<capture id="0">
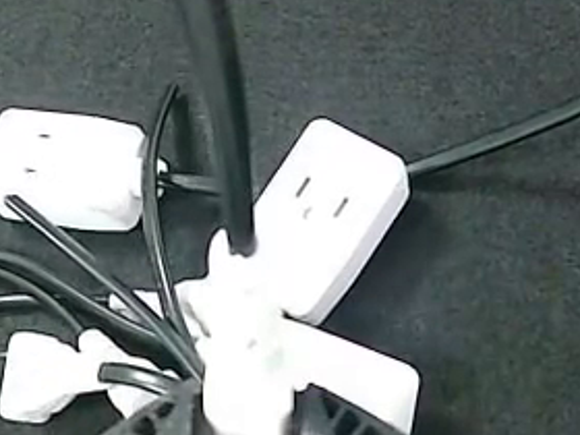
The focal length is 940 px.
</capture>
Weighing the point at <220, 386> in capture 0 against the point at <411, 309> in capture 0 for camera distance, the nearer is the point at <220, 386> in capture 0.
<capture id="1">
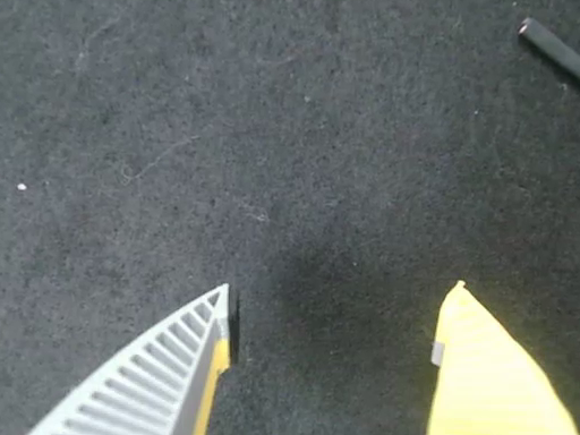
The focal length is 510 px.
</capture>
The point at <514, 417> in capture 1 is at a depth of 87 mm.
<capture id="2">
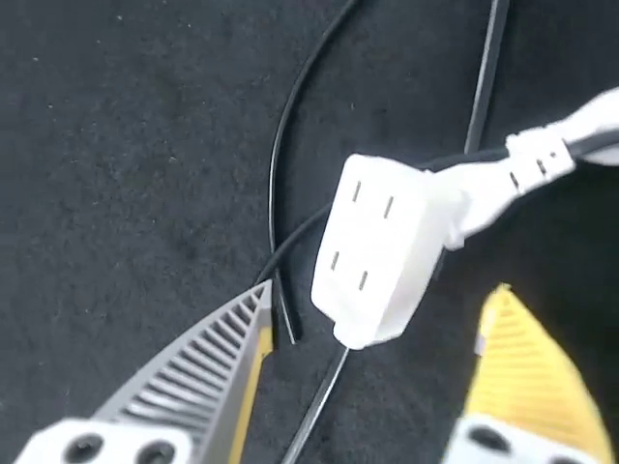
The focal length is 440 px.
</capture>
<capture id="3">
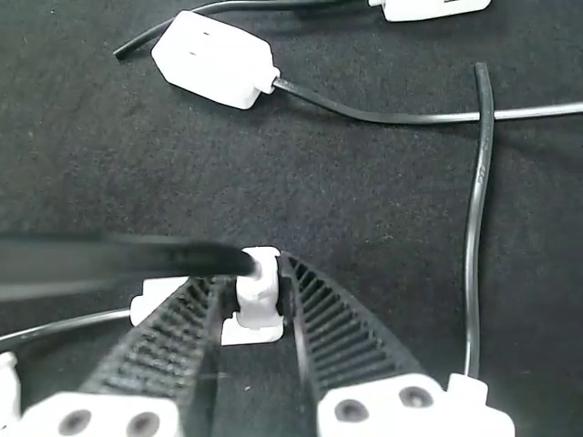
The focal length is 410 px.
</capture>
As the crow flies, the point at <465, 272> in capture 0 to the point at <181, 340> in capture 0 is 76 mm.
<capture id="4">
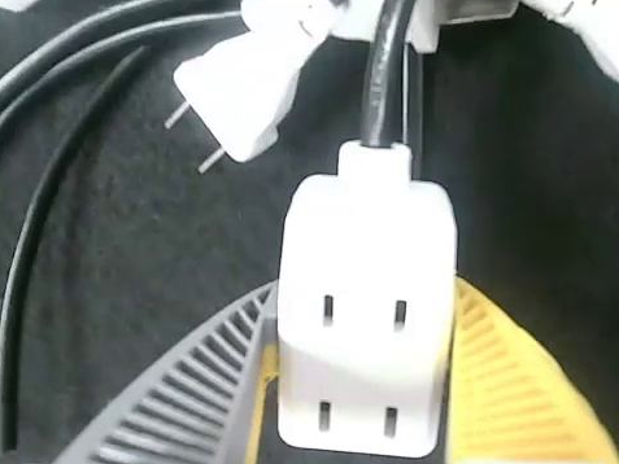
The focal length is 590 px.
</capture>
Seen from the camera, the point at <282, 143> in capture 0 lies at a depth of 280 mm.
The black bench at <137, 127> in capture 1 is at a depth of 140 mm.
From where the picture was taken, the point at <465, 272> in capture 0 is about 245 mm away.
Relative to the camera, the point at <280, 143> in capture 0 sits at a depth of 280 mm.
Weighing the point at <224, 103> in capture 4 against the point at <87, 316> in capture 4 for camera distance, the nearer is the point at <224, 103> in capture 4.
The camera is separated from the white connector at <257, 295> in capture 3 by 121 mm.
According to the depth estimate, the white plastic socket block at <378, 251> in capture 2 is 112 mm from the camera.
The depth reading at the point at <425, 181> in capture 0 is 261 mm.
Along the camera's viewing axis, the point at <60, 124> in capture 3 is 201 mm out.
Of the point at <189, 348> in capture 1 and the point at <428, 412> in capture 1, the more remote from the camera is the point at <428, 412> in capture 1.
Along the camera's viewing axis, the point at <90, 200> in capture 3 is 186 mm out.
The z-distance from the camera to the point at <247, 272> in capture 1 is 145 mm.
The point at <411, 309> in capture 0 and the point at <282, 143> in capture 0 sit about 67 mm from each other.
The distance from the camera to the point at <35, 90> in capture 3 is 210 mm.
